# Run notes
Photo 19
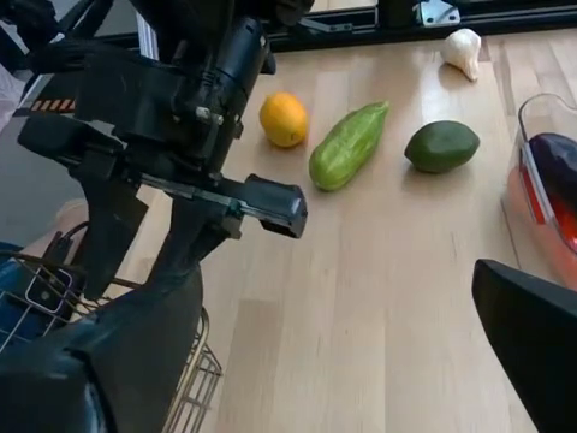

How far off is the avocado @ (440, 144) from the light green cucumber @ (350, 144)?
9.3 cm
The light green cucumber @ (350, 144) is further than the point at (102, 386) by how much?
36.0 cm
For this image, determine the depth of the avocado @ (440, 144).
39.8 cm
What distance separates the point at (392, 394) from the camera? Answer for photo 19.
31.7 cm
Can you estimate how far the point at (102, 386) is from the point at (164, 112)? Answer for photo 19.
15.5 cm
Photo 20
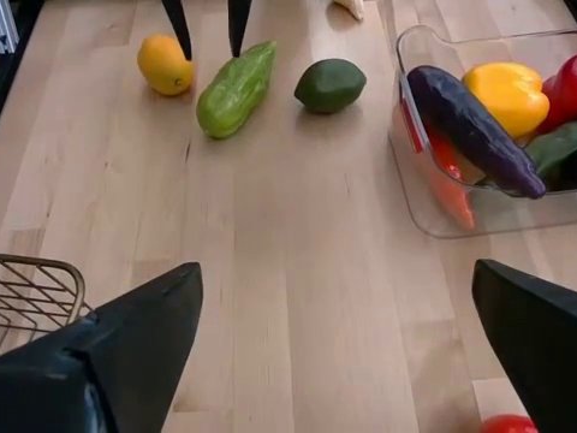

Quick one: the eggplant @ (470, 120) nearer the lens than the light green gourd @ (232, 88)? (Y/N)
Y
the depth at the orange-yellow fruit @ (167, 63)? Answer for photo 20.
42.5 cm
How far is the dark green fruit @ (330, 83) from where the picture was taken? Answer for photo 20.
39.7 cm
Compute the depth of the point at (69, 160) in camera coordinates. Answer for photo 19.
23.5 cm
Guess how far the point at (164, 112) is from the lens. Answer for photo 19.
19.4 cm
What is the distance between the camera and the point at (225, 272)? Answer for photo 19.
41.3 cm
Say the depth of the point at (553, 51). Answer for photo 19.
50.9 cm
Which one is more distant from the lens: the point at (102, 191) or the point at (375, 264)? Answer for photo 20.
the point at (102, 191)
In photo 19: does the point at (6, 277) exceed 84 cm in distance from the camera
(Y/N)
N
